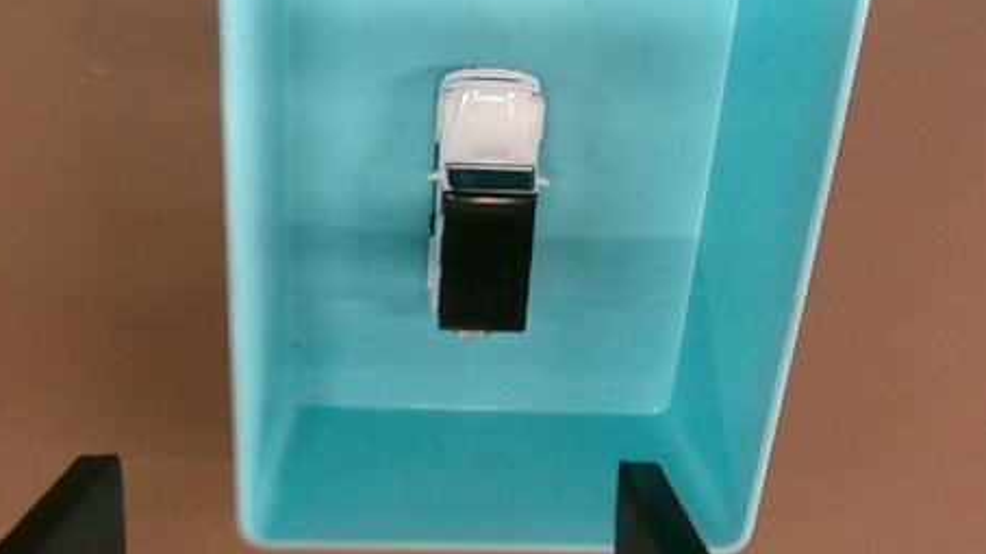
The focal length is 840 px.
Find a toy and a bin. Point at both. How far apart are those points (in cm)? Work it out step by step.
Toy: pixel (487, 200), depth: about 37.9 cm
Bin: pixel (798, 174), depth: about 35.1 cm
Difference in the image plane: about 12.9 cm
Depth difference = 37.9 - 35.1 = 2.8 cm
Total distance = sqrt(difference in the image plane^2 + depth difference^2) = sqrt(12.9^2 + 2.8^2) = 13.2 cm
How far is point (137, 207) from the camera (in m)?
0.435
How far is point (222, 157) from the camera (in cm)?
42.8
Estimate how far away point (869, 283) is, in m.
0.463
